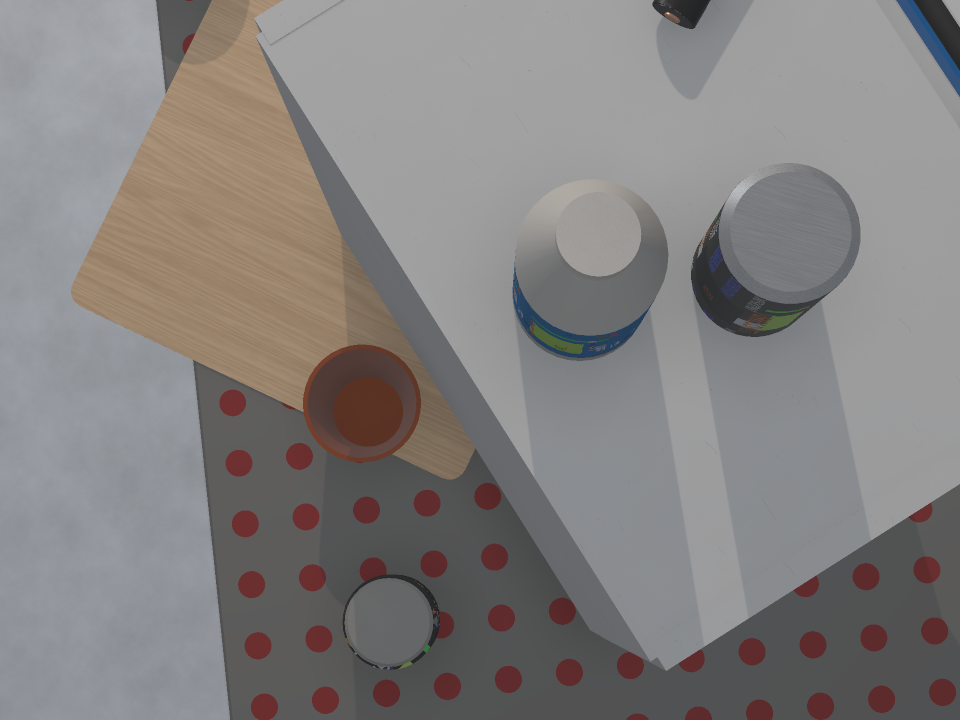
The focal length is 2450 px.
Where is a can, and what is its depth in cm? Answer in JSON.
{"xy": [775, 249], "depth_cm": 90.8}
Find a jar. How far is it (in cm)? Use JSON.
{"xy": [391, 621], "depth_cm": 152.9}
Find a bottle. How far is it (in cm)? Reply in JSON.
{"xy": [587, 268], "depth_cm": 85.9}
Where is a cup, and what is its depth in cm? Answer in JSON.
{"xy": [361, 403], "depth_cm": 164.9}
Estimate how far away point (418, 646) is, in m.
1.528
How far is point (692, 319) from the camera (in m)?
1.041
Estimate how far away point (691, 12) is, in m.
1.033
